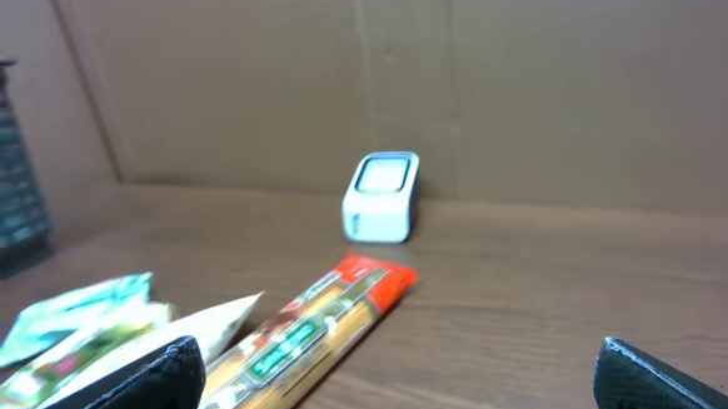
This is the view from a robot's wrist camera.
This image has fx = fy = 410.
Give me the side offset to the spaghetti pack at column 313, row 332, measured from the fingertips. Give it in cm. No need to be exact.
Left by 7 cm
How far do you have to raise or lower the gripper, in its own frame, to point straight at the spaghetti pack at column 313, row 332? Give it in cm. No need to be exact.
Down by 17 cm
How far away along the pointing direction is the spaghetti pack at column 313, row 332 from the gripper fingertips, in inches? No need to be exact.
8 in
